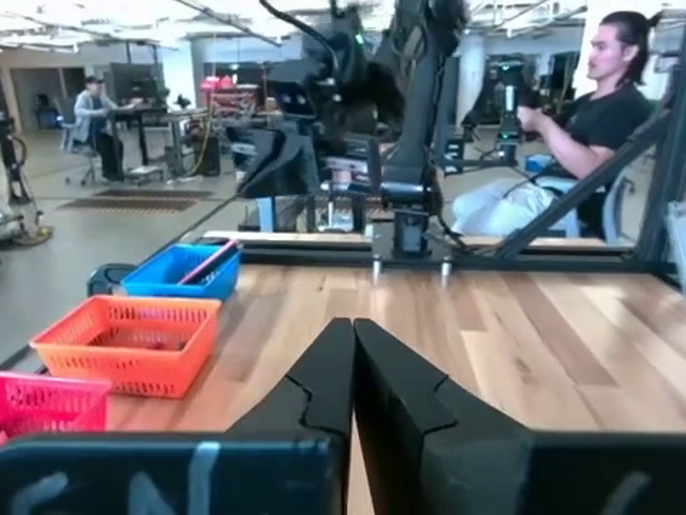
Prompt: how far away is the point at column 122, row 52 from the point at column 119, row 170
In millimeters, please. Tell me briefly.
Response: Best guess: 1205 mm.

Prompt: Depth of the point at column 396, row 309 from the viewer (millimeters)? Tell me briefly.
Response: Roughly 610 mm.

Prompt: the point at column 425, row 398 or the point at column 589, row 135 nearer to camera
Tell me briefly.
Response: Should be the point at column 425, row 398.

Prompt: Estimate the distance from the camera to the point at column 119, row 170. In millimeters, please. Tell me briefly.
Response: Roughly 4903 mm.

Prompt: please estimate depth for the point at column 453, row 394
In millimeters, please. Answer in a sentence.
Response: It's about 70 mm away.

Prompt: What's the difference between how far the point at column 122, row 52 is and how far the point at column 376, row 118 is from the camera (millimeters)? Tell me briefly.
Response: Around 4060 mm, I think.

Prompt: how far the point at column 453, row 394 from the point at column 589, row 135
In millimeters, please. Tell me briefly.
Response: Roughly 2208 mm in a straight line.

